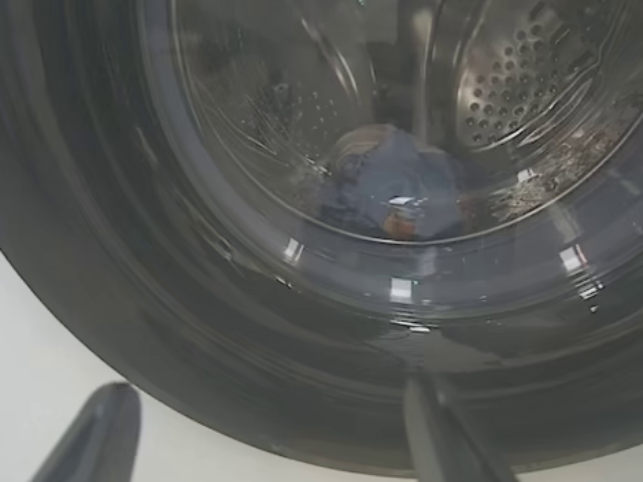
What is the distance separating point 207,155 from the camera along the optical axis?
0.341 meters

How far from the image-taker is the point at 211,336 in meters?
0.349

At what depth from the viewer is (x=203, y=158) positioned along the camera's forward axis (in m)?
0.341

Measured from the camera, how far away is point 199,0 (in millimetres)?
308

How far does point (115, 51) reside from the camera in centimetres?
30.5

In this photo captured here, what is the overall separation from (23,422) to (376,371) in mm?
227

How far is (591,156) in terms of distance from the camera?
357mm

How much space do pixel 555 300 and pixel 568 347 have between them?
26 mm

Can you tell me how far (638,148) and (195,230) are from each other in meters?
0.230

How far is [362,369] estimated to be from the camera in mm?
364

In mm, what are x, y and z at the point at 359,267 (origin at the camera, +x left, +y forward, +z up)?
(-22, 382, -16)

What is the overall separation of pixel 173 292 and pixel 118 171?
0.218ft

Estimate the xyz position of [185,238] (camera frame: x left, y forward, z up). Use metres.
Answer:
(0.069, 0.339, 0.001)

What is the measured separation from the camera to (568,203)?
36.5 cm

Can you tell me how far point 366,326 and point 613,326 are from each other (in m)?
0.128

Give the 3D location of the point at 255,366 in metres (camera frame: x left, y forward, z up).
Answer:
(0.036, 0.357, -0.068)

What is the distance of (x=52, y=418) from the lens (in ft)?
1.335

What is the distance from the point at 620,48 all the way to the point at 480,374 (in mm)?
179
